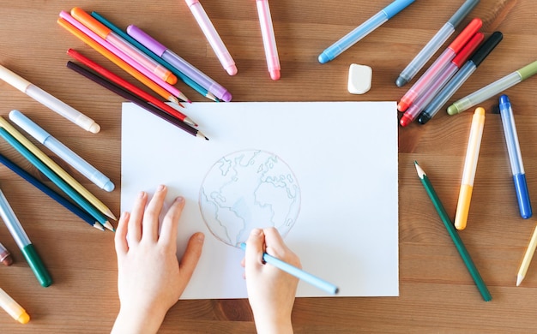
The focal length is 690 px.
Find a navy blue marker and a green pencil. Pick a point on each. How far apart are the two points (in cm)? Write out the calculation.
Navy blue marker: at (515, 157), depth ≈ 75.5 cm
Green pencil: at (454, 233), depth ≈ 74.9 cm
Gap in the image plane ≈ 10.7 cm
Depth gap = 75.5 − 74.9 = 0.6 cm
Straight-line distance = √(gap in the image plane² + depth gap²) = √(10.7² + 0.6²) = 10.7 cm
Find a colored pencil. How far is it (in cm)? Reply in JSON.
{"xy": [135, 100], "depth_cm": 73.0}
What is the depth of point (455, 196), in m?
0.761
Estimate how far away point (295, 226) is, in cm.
74.4
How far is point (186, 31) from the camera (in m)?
0.750
